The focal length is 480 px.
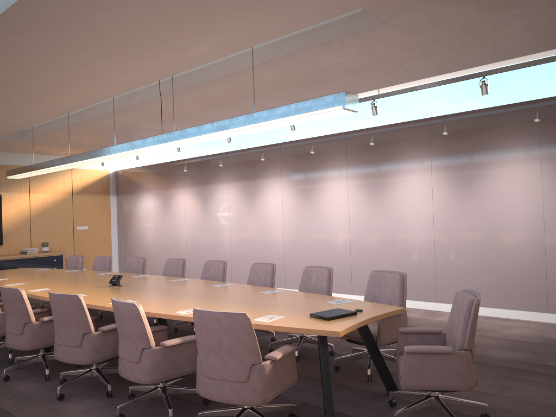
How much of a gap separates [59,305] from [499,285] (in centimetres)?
577

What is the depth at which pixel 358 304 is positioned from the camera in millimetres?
4328

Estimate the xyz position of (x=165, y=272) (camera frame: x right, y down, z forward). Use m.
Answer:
(-1.80, 1.02, 7.74)

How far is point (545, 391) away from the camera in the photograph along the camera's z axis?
409 cm

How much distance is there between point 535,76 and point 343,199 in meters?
3.51

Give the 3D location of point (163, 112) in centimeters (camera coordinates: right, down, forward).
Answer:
(-162, -136, 677)

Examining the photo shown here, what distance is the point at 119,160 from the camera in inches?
545

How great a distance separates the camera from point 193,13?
3.56 meters

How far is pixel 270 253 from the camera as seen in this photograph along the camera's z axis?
9.85 m

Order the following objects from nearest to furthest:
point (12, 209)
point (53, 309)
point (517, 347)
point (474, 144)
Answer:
1. point (53, 309)
2. point (517, 347)
3. point (474, 144)
4. point (12, 209)

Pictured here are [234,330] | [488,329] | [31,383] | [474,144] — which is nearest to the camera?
[234,330]

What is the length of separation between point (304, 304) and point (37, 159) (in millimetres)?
10164

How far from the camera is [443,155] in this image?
7.45 m

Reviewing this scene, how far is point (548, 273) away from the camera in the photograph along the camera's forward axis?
256 inches

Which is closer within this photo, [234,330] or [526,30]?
[234,330]

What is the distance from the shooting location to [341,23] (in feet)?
13.7

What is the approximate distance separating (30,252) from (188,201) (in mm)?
3879

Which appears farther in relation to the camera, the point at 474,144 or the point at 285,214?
the point at 285,214

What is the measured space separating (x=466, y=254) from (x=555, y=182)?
5.16 feet

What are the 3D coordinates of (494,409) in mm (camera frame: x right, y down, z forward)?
(1692, 1573, 3766)

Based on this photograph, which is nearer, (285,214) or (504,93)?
(504,93)

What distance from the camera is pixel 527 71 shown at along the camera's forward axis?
6955 mm

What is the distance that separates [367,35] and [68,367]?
460 centimetres
